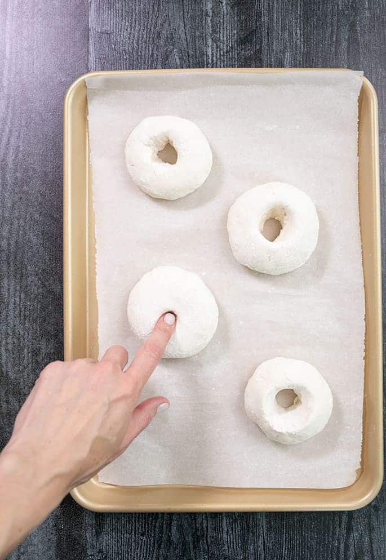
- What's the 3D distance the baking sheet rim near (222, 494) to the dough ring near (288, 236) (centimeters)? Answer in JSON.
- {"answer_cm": 19.8}
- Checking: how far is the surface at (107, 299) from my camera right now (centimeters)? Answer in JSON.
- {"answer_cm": 55.3}
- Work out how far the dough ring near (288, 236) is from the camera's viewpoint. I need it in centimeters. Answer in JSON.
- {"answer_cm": 53.5}
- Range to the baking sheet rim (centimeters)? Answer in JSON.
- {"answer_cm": 54.0}
